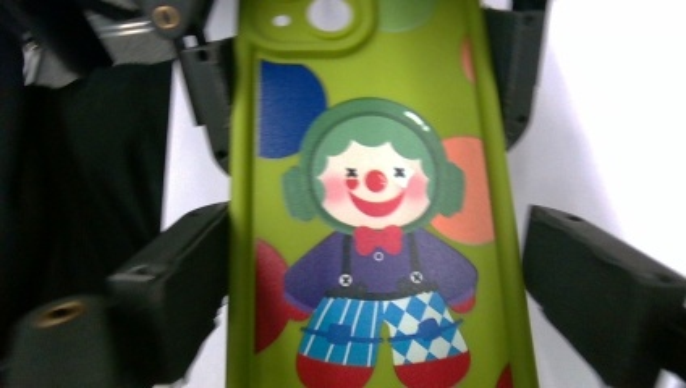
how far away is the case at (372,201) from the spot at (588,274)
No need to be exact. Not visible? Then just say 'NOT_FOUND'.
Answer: Roughly 2 inches.
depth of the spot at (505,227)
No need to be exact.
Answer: That's 3 inches.
